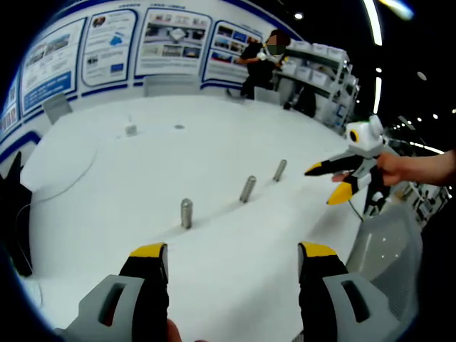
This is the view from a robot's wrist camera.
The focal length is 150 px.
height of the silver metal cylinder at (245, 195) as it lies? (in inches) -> 2.2
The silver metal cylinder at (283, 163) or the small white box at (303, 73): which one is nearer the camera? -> silver metal cylinder
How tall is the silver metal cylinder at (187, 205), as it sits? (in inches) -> 2.3
